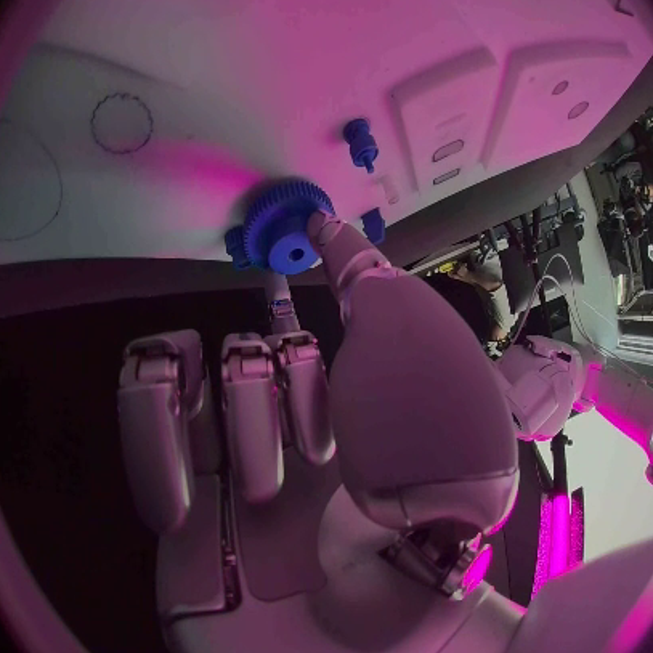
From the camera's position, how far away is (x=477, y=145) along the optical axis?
11.0 centimetres

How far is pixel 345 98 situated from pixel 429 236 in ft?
1.173

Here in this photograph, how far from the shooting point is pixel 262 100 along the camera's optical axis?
0.201 feet

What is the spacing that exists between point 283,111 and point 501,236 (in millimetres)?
1544

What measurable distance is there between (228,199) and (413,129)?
10.6 centimetres

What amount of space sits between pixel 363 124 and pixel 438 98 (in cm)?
3.8

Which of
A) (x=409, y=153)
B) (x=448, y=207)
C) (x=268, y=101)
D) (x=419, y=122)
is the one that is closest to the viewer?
(x=268, y=101)

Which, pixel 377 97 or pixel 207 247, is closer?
pixel 377 97

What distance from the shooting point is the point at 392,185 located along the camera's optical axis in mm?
138

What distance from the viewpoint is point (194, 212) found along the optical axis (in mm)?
104

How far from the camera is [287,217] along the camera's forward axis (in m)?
0.122

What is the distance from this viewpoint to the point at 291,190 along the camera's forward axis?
114mm

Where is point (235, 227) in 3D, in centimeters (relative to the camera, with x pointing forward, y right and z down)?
(13.7, -6.4, -5.5)

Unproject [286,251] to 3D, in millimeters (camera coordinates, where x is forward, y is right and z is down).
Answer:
(130, -25, -37)

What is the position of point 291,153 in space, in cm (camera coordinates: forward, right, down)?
(9.4, -1.9, -6.9)

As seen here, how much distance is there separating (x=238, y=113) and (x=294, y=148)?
0.034 metres

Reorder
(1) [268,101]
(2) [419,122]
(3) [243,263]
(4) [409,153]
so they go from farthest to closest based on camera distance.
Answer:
(3) [243,263] > (4) [409,153] > (2) [419,122] > (1) [268,101]

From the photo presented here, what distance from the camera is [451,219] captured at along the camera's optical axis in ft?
0.965

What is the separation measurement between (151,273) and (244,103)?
0.145 m

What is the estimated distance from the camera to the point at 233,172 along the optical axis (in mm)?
91

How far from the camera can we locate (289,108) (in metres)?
0.069

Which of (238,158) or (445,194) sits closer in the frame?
(238,158)

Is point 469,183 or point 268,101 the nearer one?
point 268,101
